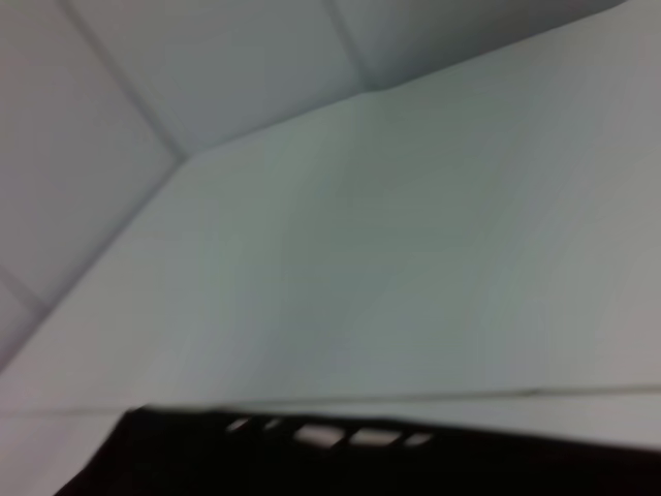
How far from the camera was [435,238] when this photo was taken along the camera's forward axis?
1.852ft

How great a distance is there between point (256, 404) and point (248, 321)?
12.0cm

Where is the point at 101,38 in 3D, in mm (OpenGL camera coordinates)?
(-376, 339, -1012)

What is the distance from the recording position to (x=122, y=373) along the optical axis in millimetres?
657

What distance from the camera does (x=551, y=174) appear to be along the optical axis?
554 mm

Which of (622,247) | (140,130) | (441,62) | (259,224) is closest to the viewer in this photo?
(622,247)

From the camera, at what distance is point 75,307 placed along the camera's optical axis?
86.3 cm

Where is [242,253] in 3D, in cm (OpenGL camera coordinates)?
(-11.1, -0.4, -73.7)

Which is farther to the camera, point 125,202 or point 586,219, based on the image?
point 125,202

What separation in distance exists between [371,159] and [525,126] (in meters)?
0.19

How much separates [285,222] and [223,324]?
0.17m

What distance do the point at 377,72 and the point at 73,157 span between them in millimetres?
481

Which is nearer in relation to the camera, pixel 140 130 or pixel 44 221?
pixel 44 221

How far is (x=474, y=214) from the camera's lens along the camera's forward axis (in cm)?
56.2

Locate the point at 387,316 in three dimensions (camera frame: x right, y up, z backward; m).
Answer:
(0.042, -0.054, -0.510)

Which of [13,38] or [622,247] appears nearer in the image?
[622,247]

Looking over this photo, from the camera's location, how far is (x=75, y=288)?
917 millimetres

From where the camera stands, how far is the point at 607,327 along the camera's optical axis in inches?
15.51

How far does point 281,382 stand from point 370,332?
84 millimetres

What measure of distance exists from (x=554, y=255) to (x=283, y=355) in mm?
236

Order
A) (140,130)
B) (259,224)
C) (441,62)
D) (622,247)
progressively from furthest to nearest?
(140,130), (441,62), (259,224), (622,247)

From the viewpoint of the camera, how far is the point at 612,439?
0.34m

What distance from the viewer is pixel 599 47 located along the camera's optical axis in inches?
27.57
